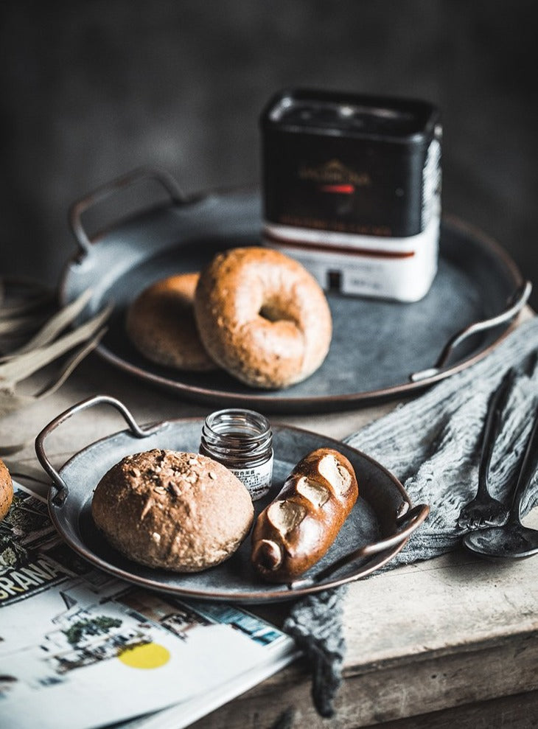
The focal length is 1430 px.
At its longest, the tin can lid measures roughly 11.1 centimeters.
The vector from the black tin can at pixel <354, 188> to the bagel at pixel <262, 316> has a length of 10.8 centimeters.
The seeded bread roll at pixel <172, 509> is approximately 7.3 centimeters in width.
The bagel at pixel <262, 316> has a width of 8.5 centimeters.
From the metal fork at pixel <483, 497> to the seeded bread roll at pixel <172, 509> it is 16.8 centimeters.
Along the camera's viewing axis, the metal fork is 72.0 centimeters out.
